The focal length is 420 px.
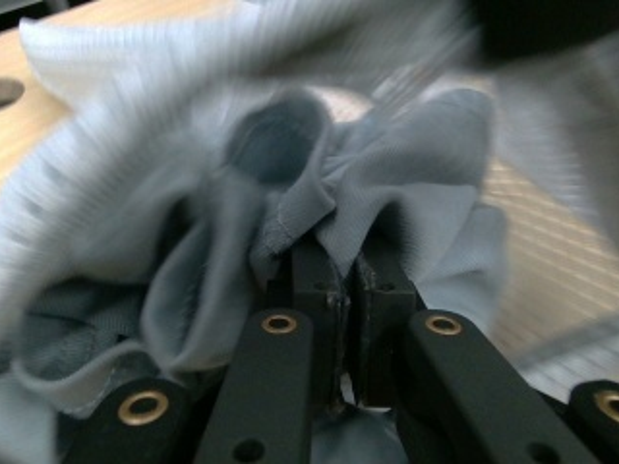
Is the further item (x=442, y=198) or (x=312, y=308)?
(x=442, y=198)

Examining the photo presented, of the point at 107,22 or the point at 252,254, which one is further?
the point at 107,22

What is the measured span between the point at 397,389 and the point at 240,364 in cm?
3.3

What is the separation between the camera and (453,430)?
0.055m

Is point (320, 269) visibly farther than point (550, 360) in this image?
No

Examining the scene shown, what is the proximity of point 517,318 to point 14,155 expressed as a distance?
0.929 ft

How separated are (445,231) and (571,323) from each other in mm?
119

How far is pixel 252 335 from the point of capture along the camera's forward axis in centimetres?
6.7

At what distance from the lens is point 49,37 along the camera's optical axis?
24.7cm

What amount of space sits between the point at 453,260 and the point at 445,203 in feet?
0.054

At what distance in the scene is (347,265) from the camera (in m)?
0.091

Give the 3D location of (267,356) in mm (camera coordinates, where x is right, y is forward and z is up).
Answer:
(-6, 62, -19)

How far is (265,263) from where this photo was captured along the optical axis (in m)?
0.099

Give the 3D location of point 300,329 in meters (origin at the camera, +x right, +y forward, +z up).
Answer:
(-0.001, 0.069, -0.016)

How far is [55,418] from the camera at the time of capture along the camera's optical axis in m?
0.101

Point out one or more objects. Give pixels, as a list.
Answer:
- crumpled grey fabric garment (294, 194)

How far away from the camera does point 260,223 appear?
106mm

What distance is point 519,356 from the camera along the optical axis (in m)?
0.172
